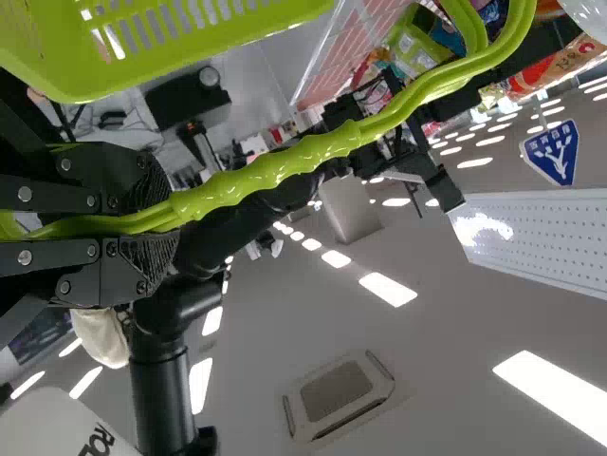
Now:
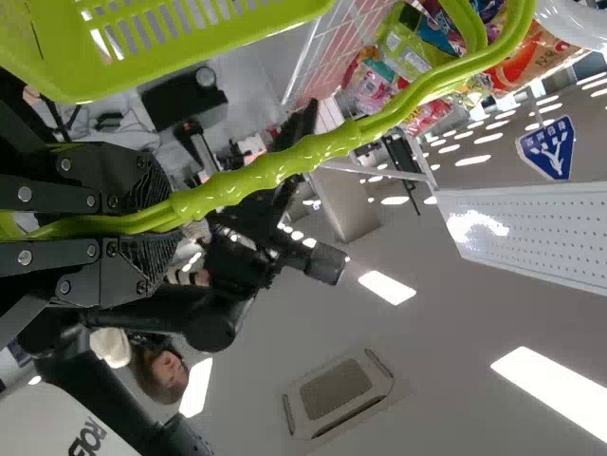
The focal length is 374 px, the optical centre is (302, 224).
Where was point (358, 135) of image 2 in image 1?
moved
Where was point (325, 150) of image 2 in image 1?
moved
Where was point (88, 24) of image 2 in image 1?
moved
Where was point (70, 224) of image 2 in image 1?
on the gripper
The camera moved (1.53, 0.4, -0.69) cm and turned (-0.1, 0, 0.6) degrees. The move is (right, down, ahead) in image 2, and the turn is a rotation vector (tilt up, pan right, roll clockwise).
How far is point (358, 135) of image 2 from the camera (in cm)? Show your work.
Match in image 1: it moved, so can't triangulate
Depth ≈ 16.0 cm
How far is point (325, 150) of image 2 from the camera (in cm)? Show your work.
Match in image 1: it moved, so can't triangulate
Depth ≈ 15.8 cm
